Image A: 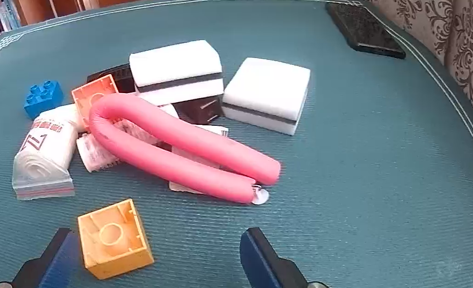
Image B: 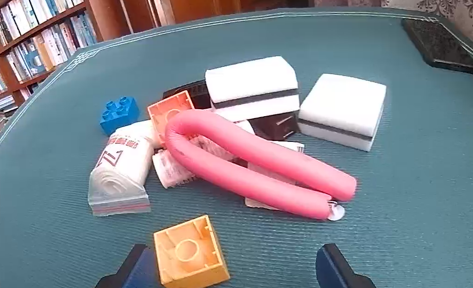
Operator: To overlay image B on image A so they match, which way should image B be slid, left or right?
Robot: left
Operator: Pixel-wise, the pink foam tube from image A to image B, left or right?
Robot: right
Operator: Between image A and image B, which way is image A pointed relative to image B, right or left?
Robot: right
